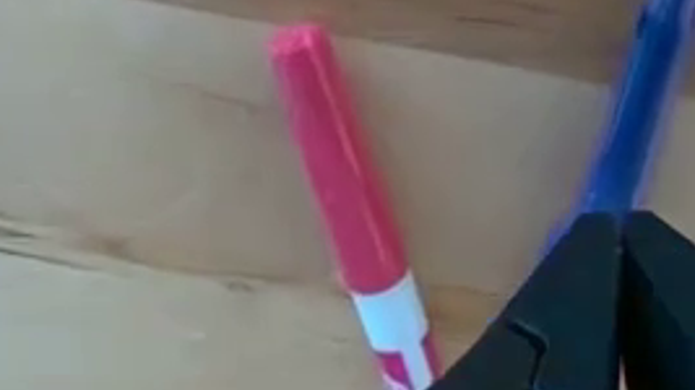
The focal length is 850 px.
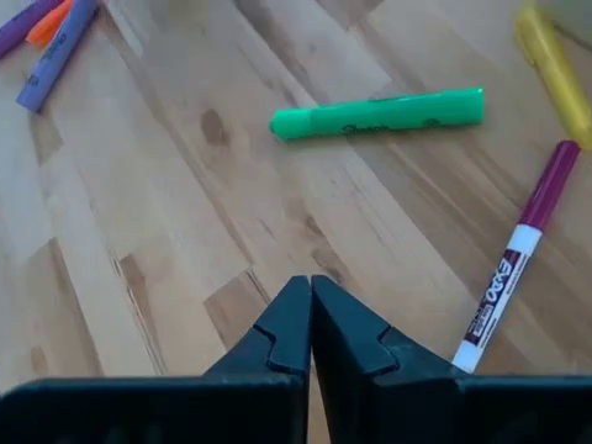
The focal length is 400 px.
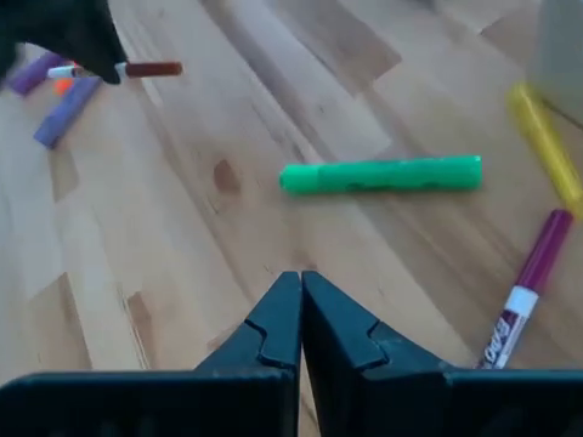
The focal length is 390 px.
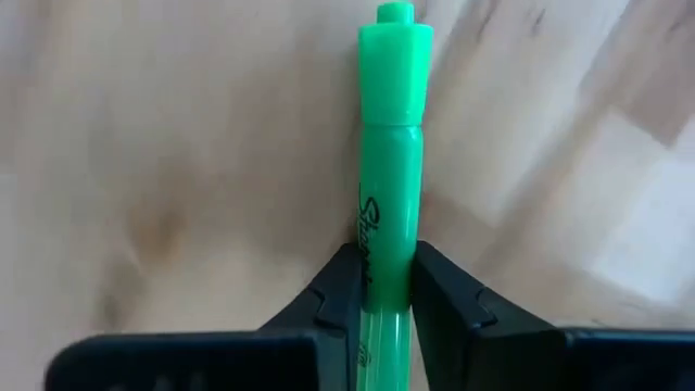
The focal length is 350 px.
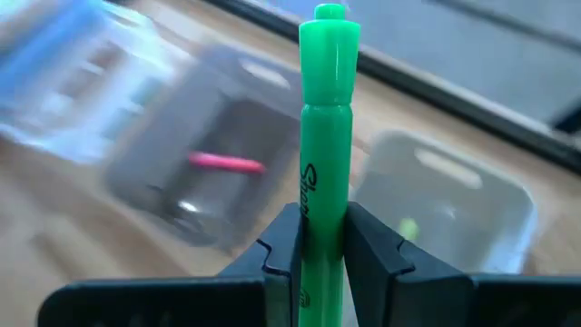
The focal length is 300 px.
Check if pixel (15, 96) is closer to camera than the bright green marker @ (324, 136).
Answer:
No
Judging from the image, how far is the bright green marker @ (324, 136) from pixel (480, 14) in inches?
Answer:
68.2 in
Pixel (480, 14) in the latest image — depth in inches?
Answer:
55.1 in
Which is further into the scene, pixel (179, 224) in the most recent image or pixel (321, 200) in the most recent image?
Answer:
Pixel (179, 224) in the most recent image
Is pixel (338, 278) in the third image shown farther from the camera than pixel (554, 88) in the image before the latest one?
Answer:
Yes
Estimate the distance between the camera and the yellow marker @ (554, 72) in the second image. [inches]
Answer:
8.3 in
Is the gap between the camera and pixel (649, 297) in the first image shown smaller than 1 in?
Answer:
No
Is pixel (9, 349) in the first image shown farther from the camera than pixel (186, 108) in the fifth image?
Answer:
No
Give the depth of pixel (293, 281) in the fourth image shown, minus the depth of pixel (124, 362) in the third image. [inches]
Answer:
-6.4 in
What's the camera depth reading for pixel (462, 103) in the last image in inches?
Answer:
13.7 in
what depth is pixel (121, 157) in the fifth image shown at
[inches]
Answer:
14.7 in
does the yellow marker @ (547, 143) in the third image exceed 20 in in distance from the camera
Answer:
No
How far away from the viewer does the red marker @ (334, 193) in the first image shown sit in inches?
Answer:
6.1 in
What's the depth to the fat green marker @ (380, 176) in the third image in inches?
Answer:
9.6 in
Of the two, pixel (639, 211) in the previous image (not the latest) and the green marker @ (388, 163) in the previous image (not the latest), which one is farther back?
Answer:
Pixel (639, 211) in the previous image (not the latest)
